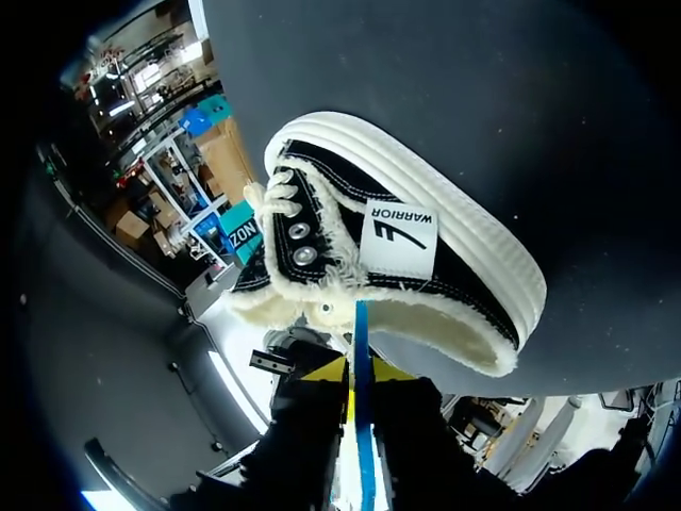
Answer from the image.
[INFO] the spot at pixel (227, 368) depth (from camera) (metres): 2.952
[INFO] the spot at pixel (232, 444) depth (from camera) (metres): 2.157
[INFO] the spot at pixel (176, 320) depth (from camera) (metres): 3.075
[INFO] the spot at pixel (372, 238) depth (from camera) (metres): 0.100
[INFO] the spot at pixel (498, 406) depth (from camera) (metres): 1.671
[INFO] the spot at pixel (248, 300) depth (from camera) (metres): 0.098
